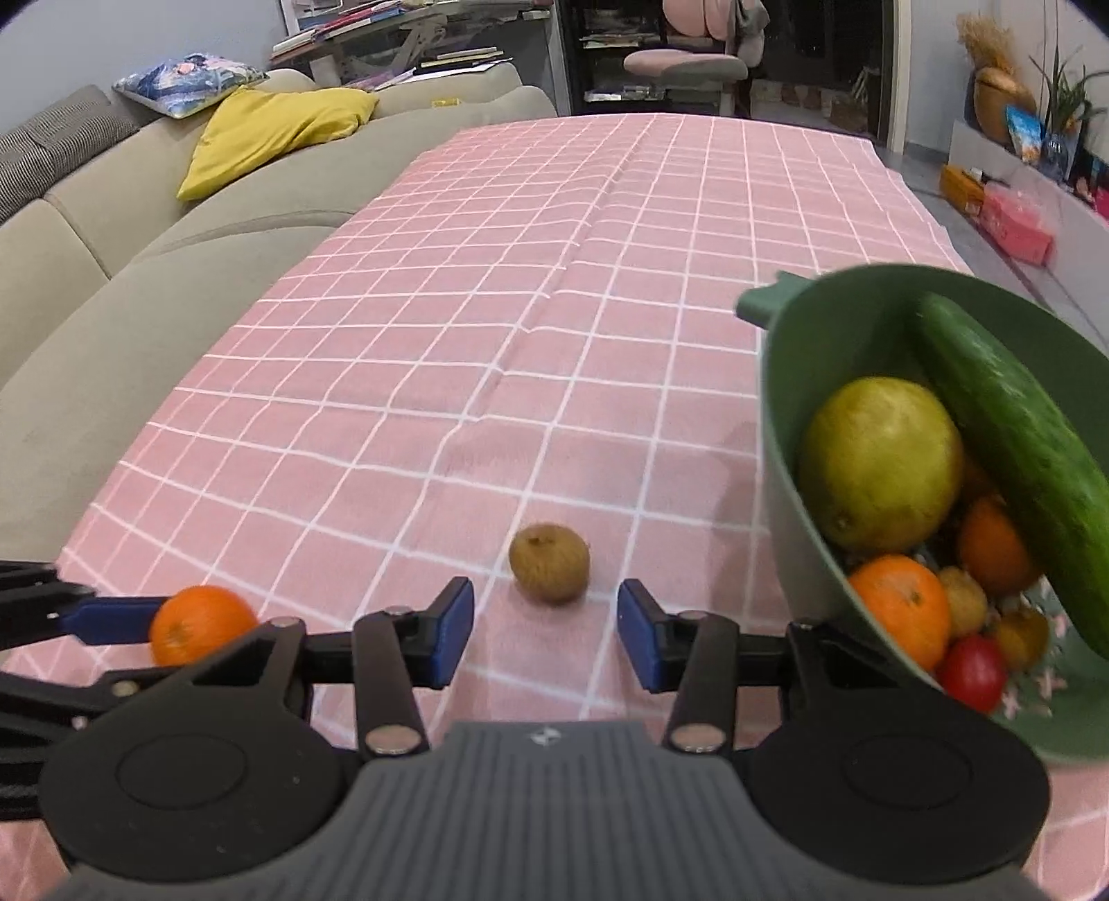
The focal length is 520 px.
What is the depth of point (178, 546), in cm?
22.8
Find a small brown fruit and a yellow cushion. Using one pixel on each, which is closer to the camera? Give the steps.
Small brown fruit: at (548, 558), depth ≈ 17.2 cm
Yellow cushion: at (256, 126), depth ≈ 87.8 cm
Depths: 17.2 < 87.8
Closer: small brown fruit
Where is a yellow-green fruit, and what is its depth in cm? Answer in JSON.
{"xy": [879, 467], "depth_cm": 14.0}
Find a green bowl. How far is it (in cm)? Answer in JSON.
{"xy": [837, 326], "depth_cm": 16.4}
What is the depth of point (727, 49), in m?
1.47
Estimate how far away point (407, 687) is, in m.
0.07
